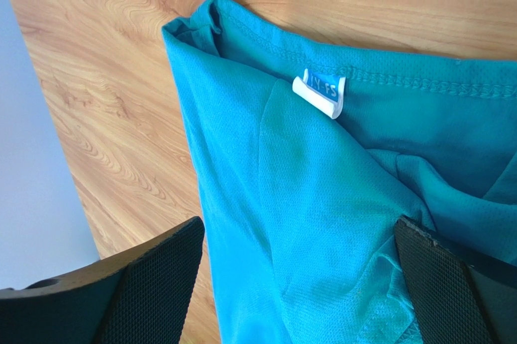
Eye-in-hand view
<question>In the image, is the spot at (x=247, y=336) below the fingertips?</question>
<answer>yes</answer>
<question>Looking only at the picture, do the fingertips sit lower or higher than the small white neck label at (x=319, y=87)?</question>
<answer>lower</answer>
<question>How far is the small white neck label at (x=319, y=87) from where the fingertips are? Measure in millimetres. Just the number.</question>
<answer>58</answer>
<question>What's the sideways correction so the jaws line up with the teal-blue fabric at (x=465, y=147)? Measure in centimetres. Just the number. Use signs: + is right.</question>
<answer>6.0</answer>
